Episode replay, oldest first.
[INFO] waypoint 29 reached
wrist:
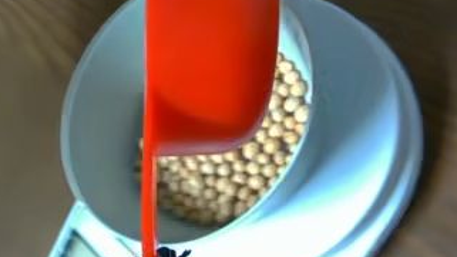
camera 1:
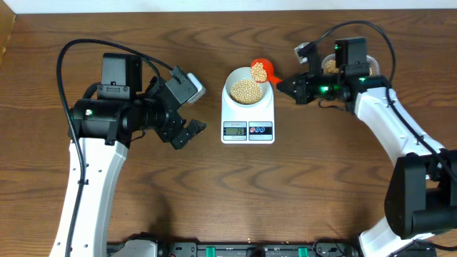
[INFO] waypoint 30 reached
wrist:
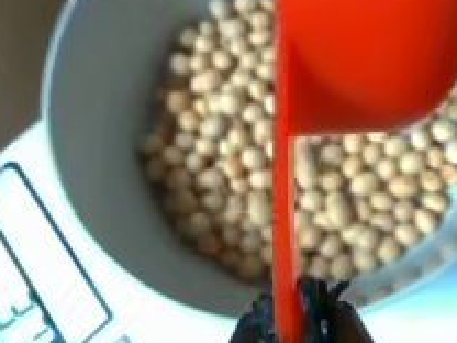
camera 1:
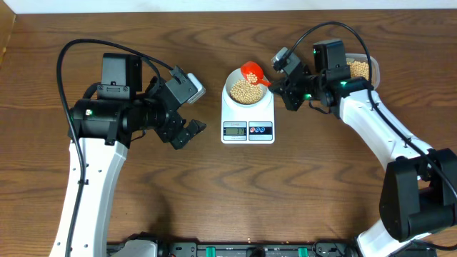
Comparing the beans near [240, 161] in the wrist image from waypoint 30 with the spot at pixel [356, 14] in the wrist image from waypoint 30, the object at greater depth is the beans near [240, 161] in the wrist image from waypoint 30.
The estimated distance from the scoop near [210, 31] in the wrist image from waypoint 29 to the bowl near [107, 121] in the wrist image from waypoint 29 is six inches.
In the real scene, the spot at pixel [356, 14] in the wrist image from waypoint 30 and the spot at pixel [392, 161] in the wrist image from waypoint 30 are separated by four inches, point to point.
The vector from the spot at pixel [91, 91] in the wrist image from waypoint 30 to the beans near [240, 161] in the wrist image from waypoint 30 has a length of two inches.
